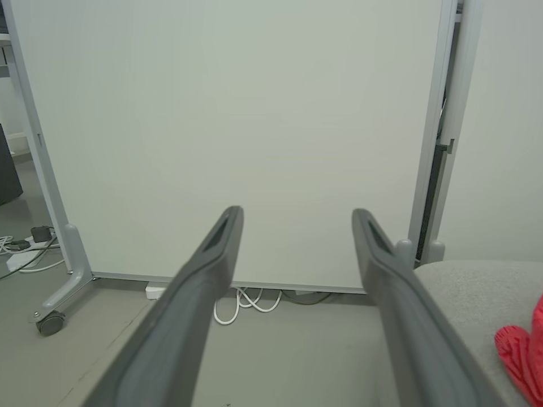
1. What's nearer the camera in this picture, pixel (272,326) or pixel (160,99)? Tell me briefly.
Between pixel (160,99) and pixel (272,326), the nearer to the camera turns out to be pixel (160,99).
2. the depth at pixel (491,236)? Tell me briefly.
Pixel (491,236) has a depth from the camera of 64.0 centimetres.
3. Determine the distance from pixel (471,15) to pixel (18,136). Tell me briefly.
distance from pixel (471,15) to pixel (18,136) is roughly 347.0 centimetres
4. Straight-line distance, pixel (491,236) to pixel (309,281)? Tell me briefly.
Measured in 3D, the distance from pixel (491,236) to pixel (309,281) is 49.1 centimetres.
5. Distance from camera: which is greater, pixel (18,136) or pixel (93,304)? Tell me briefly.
For pixel (18,136) versus pixel (93,304), the deeper object is pixel (18,136).
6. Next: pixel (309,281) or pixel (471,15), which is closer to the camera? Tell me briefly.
Between pixel (309,281) and pixel (471,15), the lens is nearest to pixel (471,15).
